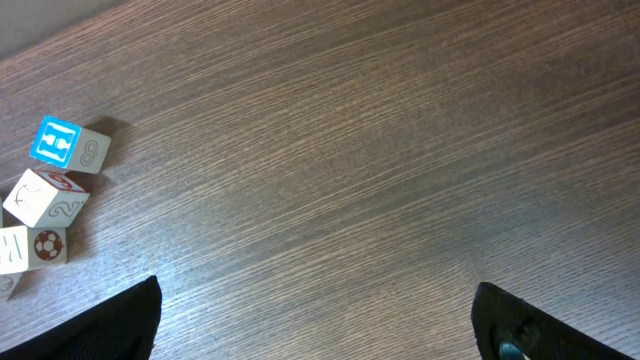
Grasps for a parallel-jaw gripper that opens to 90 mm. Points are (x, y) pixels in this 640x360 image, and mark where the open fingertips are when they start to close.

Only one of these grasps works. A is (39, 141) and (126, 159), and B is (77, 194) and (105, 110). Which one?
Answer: A

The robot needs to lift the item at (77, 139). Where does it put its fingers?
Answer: [[61, 117], [114, 167]]

